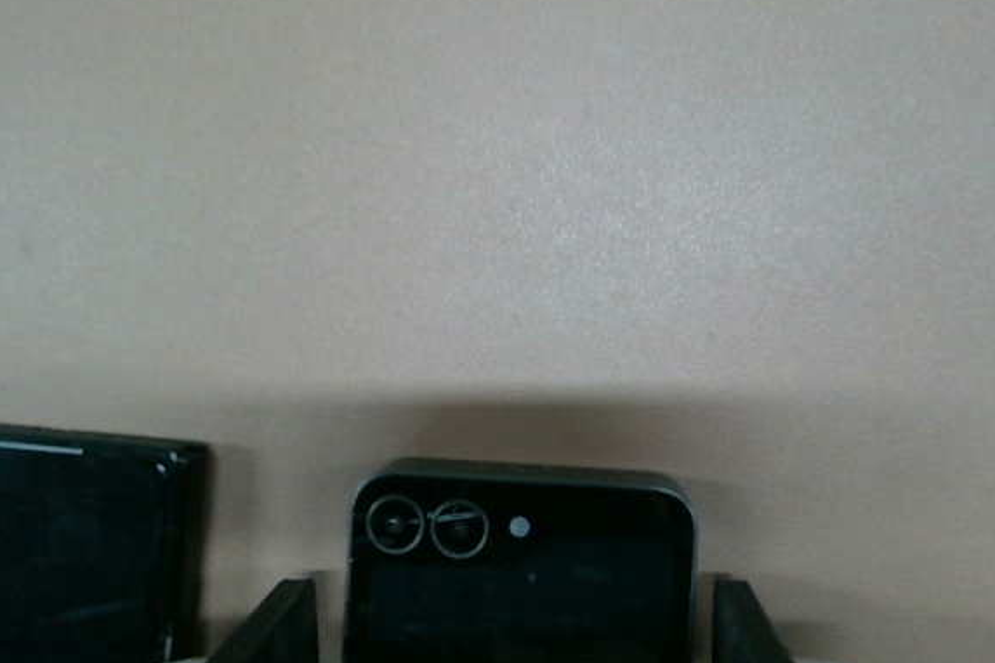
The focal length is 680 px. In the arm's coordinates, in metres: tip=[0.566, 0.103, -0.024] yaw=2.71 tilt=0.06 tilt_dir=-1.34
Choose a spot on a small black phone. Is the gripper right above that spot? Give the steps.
Small black phone: at (520, 615)
Going straight down, the gripper lands at: (515, 596)
Offset right in the picture ≈ 0.004 m
Offset up in the picture ≈ 0.006 m (measured parallel to the ground, though from here the point appears below the landing spot)
Picture right, in the arm's axes = (cos(yaw), sin(yaw)) = (cos(2.71), sin(2.71)) = (-0.908, 0.418)
Picture up, in the arm's axes = (-sin(yaw), cos(yaw)) = (-0.418, -0.908)
Move = offset right × picture right + offset up × picture up = 0.004 × (-0.908, 0.418) + 0.006 × (-0.418, -0.908) = (-0.006, -0.004) m
Goal = tip + move = (0.566, 0.103) + (-0.006, -0.004) = (0.560, 0.099) m
Length of the move = √((-0.006)² + (-0.004)²) = 0.007 m
Lined up (within 0.02 m)? 0.007 < 0.02, so yes
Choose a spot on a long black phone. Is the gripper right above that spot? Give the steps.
Long black phone: at (92, 571)
Going straight down, the gripper lands at: (515, 596)
Offset right in the picture ≈ -0.088 m
Offset up in the picture ≈ 0.016 m
Picture right, in the arm's axes = (cos(yaw), sin(yaw)) = (cos(2.71), sin(2.71)) = (-0.908, 0.418)
Picture up, in the arm's axes = (-sin(yaw), cos(yaw)) = (-0.418, -0.908)
Move = offset right × picture right + offset up × picture up = -0.088 × (-0.908, 0.418) + 0.016 × (-0.418, -0.908) = (0.073, -0.051) m
Goal = tip + move = (0.566, 0.103) + (0.073, -0.051) = (0.639, 0.052) m
Length of the move = √(0.073² + (-0.051)²) = 0.089 m
Lined up (within 0.02 m)? 0.089 ≥ 0.02, so no
